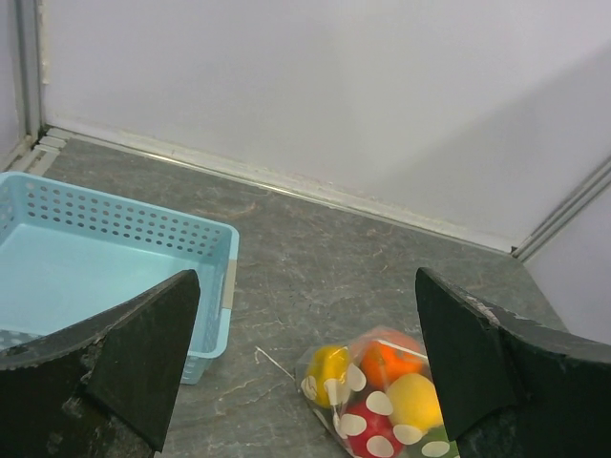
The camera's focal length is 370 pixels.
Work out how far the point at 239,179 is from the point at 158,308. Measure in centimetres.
The distance is about 68 cm.
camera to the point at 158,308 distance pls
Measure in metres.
Depth: 0.11 m.
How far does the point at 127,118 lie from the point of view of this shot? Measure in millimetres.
Somewhere near 702 mm.
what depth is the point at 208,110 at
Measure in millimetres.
Approximately 708 mm.
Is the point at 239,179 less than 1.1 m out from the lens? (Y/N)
Y.
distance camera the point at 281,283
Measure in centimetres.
Roughly 61 cm from the viewpoint.
